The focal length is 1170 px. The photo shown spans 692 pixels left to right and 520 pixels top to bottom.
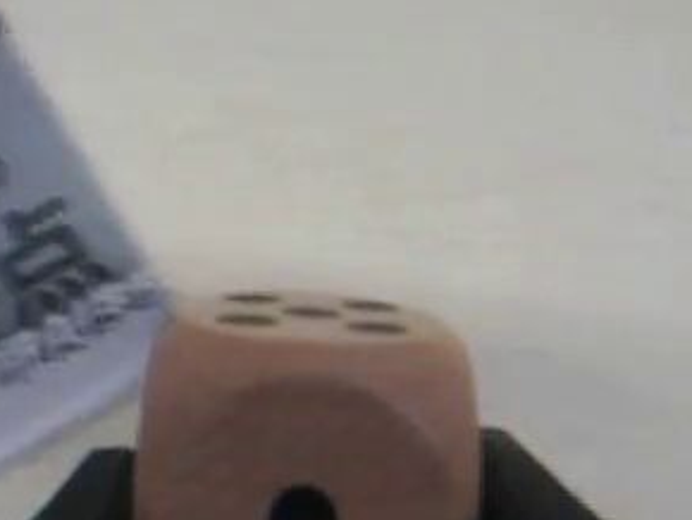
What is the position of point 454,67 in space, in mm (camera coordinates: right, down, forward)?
(16, -29, 177)

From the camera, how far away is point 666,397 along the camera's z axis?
0.175m

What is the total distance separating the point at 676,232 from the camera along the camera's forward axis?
178mm

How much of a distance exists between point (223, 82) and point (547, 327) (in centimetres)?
6.0

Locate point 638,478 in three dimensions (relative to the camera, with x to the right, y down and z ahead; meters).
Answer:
(0.042, 0.031, 0.174)

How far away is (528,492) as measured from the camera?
103 mm

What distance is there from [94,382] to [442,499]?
0.263 feet

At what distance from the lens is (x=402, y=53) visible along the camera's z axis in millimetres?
176

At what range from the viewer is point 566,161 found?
0.581 feet

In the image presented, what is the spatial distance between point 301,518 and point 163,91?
86 millimetres

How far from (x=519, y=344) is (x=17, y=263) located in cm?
7.4

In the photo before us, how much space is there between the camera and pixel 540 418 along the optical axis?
0.174 m

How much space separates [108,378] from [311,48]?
57 mm

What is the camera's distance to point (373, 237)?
0.570 ft

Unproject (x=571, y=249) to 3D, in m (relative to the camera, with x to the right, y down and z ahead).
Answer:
(0.033, -0.002, 0.176)

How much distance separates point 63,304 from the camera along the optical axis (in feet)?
0.555

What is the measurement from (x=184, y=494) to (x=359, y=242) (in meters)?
0.077

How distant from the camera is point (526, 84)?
17.7 centimetres
